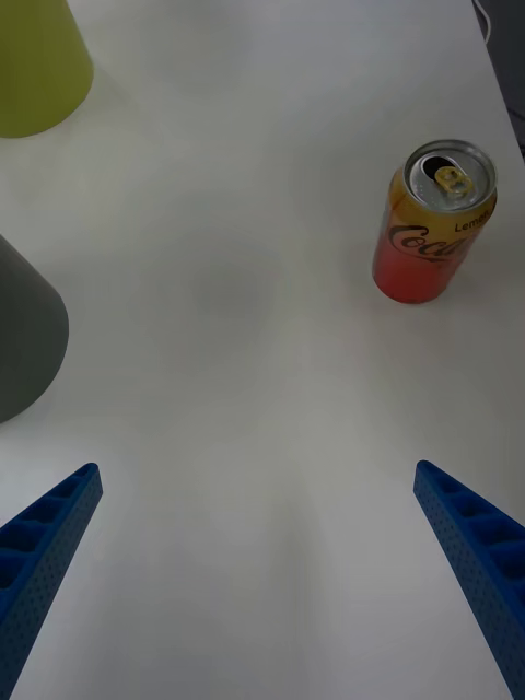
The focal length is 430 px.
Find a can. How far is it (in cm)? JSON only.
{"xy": [435, 225], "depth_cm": 25.9}
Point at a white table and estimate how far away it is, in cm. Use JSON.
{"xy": [252, 360], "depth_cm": 36.6}
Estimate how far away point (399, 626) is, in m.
0.29
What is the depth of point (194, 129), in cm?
46.0
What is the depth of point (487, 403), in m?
0.33
